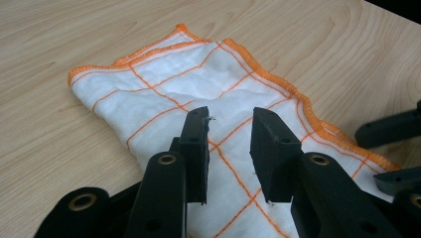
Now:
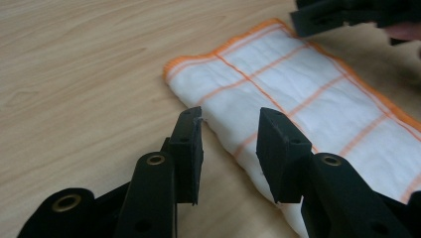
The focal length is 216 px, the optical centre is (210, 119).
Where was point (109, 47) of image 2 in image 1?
[17, 65]
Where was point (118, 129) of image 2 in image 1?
[23, 141]
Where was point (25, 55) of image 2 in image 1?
out of view
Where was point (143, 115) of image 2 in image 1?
[49, 125]
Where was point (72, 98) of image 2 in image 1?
out of view
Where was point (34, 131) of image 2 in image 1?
out of view
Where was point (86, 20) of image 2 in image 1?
out of view
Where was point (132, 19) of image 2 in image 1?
[42, 35]
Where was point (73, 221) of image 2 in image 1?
on the gripper
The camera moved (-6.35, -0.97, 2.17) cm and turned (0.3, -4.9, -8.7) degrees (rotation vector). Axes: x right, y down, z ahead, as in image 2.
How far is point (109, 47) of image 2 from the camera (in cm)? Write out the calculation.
Match in image 1: (17, 65)
Lens distortion: small
Without the rotation = (17, 65) rotated by (-0.3, 4.9, 8.7) degrees = (57, 44)
Parallax in x = 57 − 109 = -52 px
Pixels from centre = 57 − 210 = -153 px
Depth = (focal length × move right − pixels from centre × move ahead) / parallax = (216 × (-6.35) − (-153) × 2.17) / (-52) = (-1371.6 − (-332.01)) / (-52) = -1039.59 / (-52) = 20.0 cm
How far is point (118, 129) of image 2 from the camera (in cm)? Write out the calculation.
Match in image 1: (23, 141)
Lens distortion: small
Without the rotation = (23, 141) rotated by (-0.3, 4.9, 8.7) degrees = (52, 115)
Parallax in x = 52 − 118 = -66 px
Pixels from centre = 52 − 210 = -158 px
Depth = (focal length × move right − pixels from centre × move ahead) / parallax = (216 × (-6.35) − (-158) × 2.17) / (-66) = (-1371.6 − (-342.86)) / (-66) = -1028.74 / (-66) = 15.6 cm
